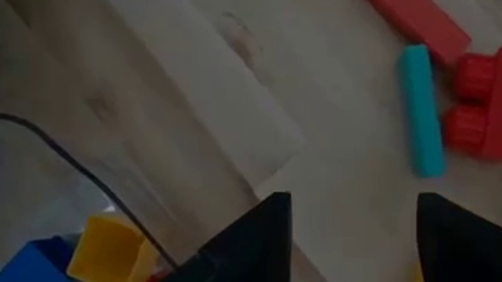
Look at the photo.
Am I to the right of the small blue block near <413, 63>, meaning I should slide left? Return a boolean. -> false
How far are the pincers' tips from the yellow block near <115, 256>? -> around 16.8 cm
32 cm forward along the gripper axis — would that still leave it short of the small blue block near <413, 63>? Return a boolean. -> false
